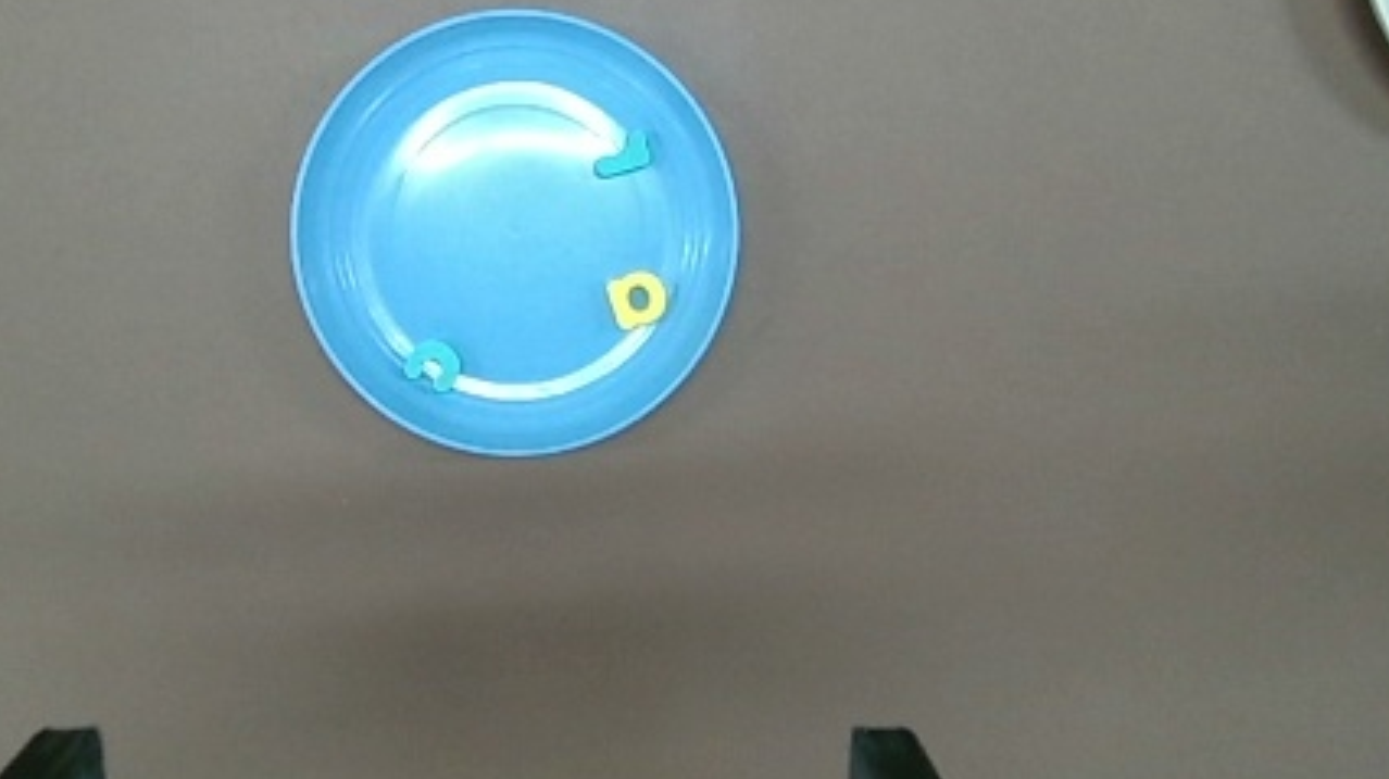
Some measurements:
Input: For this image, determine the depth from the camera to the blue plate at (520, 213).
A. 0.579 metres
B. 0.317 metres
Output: A
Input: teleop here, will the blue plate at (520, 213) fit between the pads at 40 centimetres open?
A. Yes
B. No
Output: A
